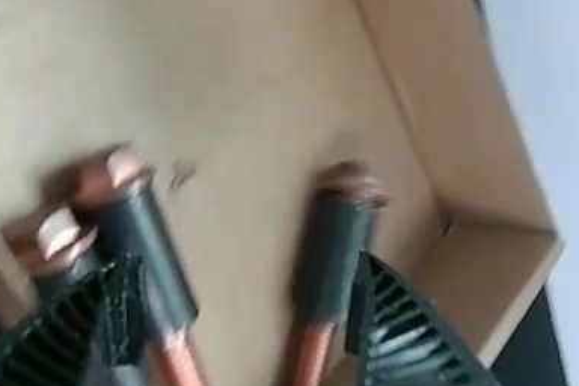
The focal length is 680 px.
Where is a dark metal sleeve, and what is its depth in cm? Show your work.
Position in the image: (338, 225)
Edges: (311, 322), (346, 199)
Size in pixels = sqrt((346 - 311)**2 + (322 - 199)**2) = 128 px
Real size ~ 4.3 cm
Depth = focal length * real size / size in pixels = 680 * 4.3 / 128 = 22.8 cm
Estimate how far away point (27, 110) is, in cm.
18.3
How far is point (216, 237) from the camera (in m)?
0.22
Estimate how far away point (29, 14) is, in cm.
18.5
